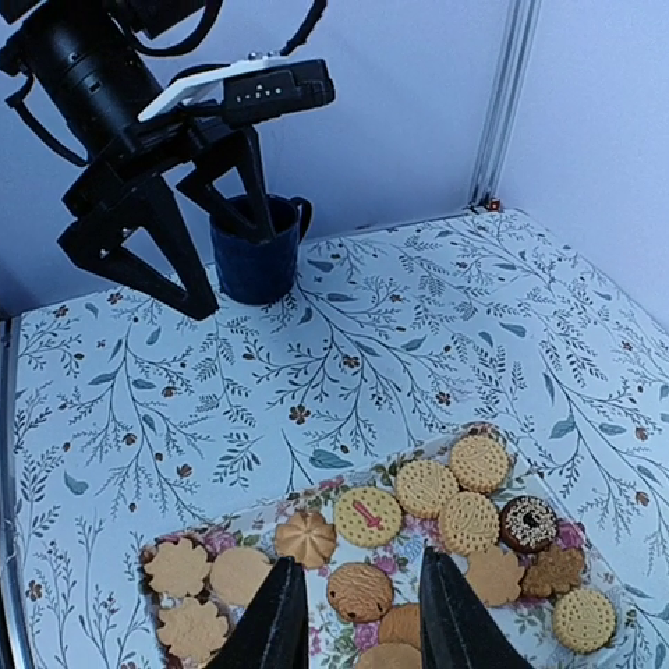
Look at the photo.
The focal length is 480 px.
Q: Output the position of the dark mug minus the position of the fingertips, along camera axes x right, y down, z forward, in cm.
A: (-9.6, -10.9, 35.3)
